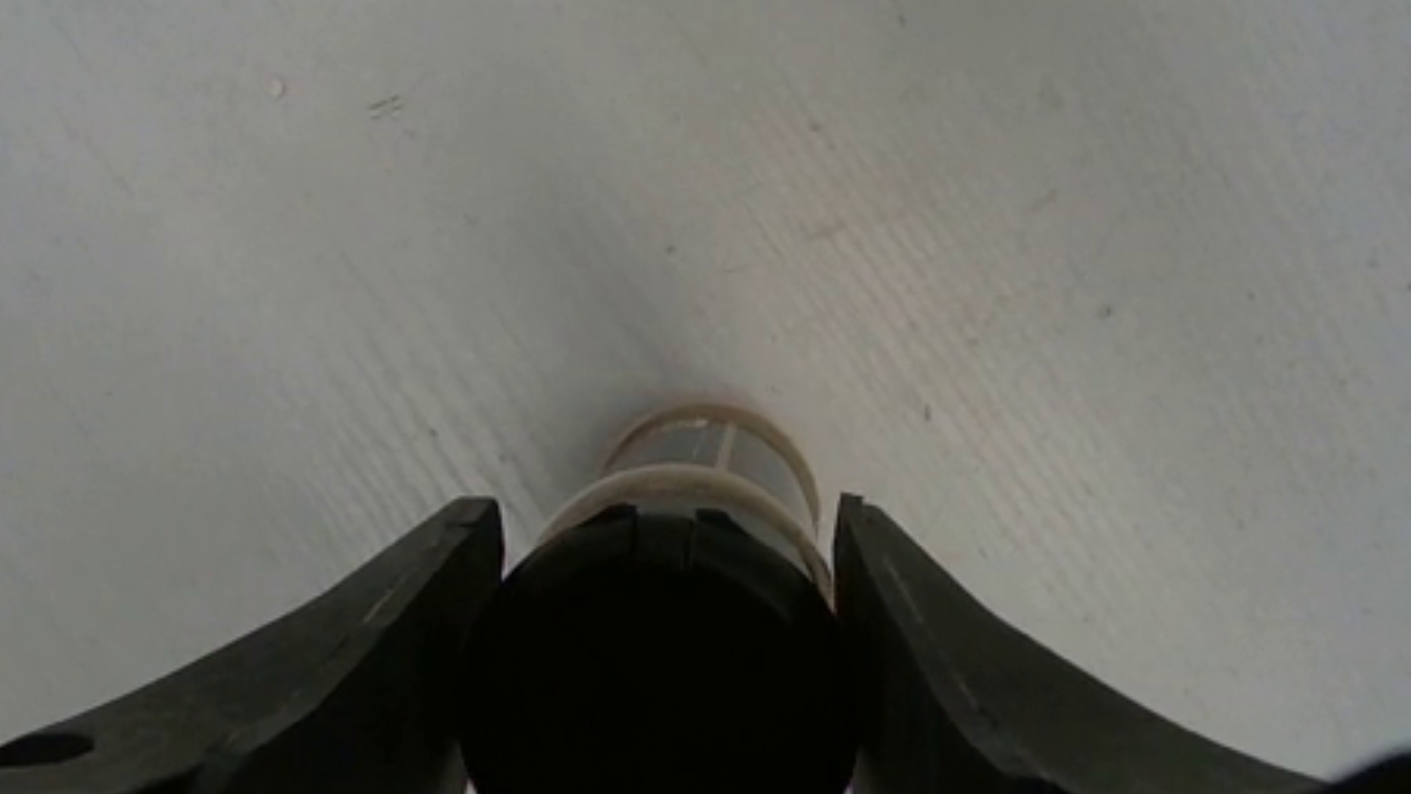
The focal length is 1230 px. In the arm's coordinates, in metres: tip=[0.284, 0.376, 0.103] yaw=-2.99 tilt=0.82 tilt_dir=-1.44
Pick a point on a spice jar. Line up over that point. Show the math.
Spice jar: at (653, 720)
Going straight down, the gripper lands at: (663, 526)
Error right in the picture ≈ -0.001 m
Error up in the picture ≈ -0.017 m
Picture right, in the arm's axes = (cos(yaw), sin(yaw)) = (cos(-2.99), sin(-2.99)) = (-0.989, -0.151)
Picture up, in the arm's axes = (-sin(yaw), cos(yaw)) = (0.151, -0.989)
Move = error right × picture right + error up × picture up = -0.001 × (-0.989, -0.151) + (-0.017) × (0.151, -0.989) = (-0.002, 0.017) m
New position = tip + move = (0.284, 0.376) + (-0.002, 0.017) = (0.282, 0.393) m
Distance to move = √((-0.002)² + 0.017²) = 0.017 m
Lined up before the move (within 0.02 m)? 0.017 < 0.02, so yes
